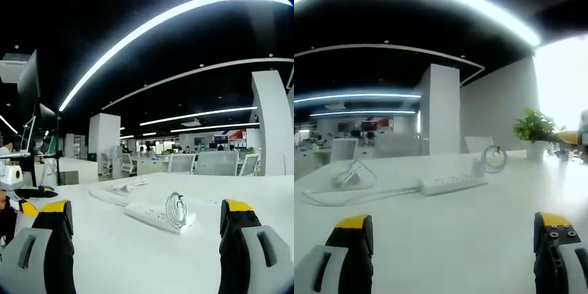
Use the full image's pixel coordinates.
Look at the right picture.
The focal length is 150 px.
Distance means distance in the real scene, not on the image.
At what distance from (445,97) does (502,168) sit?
9.607ft

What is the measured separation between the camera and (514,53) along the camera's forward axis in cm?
221.3

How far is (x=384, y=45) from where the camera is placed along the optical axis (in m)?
2.318

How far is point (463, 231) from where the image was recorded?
19.5 centimetres

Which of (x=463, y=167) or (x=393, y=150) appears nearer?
(x=463, y=167)

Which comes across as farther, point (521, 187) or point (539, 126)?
point (539, 126)

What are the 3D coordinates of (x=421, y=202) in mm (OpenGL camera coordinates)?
(-43, -118, -295)

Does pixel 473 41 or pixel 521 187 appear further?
pixel 473 41

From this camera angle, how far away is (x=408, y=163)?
633 millimetres

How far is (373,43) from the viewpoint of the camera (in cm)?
222.1

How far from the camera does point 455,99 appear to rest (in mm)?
3331

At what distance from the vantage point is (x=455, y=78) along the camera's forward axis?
10.739ft

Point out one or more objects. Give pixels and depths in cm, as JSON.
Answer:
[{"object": "glossy white desk", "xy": [450, 231], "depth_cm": 19.7}, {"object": "long rectangular power strip", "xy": [453, 182], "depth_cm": 34.5}]

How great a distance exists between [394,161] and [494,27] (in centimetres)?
258.7

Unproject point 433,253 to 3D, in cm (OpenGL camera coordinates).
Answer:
(-1.2, -13.2, -14.6)

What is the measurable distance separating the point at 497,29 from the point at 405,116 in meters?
3.815

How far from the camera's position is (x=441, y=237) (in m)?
0.181

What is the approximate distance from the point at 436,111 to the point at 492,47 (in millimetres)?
1859
